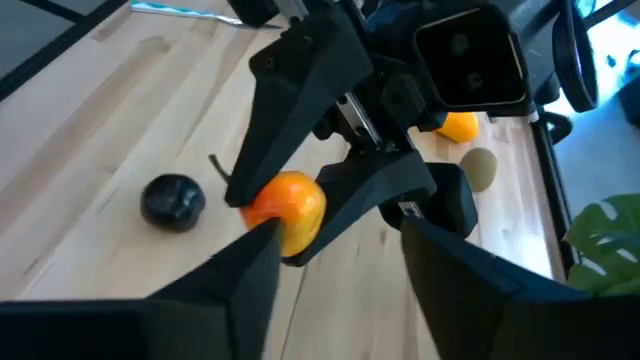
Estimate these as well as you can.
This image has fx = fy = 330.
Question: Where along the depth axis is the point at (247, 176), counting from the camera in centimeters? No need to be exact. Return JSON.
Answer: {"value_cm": 12}

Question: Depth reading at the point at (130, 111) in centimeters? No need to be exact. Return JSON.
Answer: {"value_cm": 38}

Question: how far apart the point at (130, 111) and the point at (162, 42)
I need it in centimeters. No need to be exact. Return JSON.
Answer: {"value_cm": 13}

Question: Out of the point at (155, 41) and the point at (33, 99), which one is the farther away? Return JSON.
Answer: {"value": "point at (155, 41)"}

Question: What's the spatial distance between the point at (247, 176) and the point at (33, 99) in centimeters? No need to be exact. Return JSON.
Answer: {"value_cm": 38}

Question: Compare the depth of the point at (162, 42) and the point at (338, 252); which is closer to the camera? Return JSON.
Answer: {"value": "point at (338, 252)"}

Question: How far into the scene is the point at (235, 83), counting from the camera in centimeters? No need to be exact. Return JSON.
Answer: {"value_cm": 46}

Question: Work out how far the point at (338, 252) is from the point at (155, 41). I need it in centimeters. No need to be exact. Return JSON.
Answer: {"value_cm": 38}

